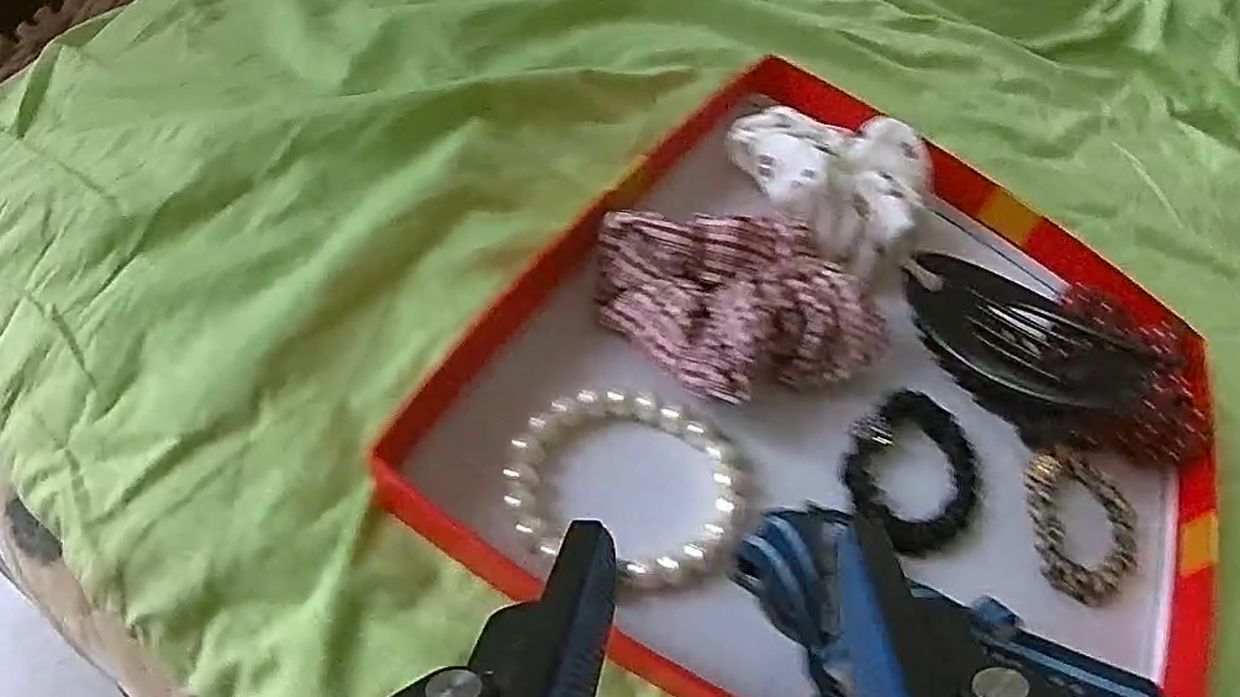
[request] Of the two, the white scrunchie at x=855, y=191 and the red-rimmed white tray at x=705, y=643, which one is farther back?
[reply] the white scrunchie
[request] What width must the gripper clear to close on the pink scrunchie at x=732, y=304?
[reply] 9 cm
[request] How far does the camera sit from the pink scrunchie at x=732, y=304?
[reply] 23 cm
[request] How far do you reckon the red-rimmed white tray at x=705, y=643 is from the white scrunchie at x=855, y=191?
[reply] 17 cm
